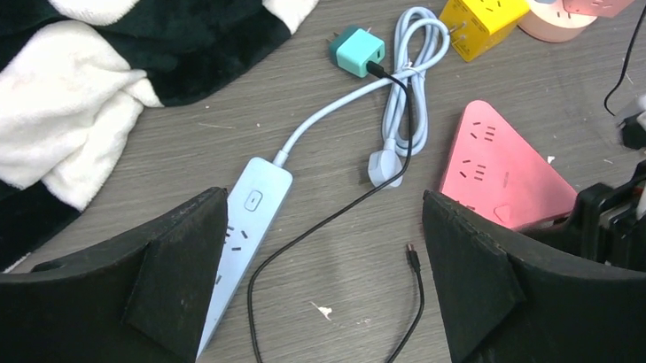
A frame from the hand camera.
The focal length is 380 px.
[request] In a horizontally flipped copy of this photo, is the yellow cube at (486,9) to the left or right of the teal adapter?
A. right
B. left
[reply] B
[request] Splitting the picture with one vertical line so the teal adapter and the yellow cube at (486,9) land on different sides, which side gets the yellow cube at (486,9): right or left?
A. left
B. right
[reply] B
